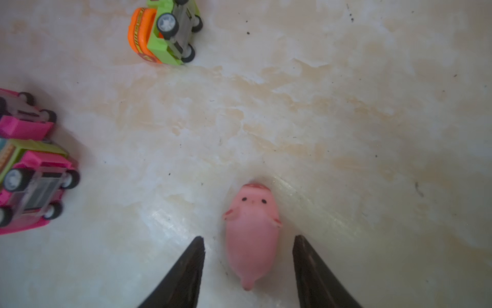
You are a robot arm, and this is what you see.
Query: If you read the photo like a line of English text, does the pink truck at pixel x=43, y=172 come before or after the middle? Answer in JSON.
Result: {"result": "before"}
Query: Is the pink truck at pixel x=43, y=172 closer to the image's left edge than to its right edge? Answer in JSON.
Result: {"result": "yes"}
